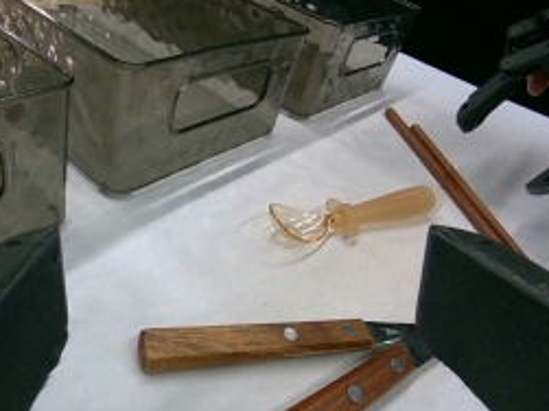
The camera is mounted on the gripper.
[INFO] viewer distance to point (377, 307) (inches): 9.5
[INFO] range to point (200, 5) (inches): 13.9
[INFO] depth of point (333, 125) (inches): 15.4
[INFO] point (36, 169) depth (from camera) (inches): 7.3
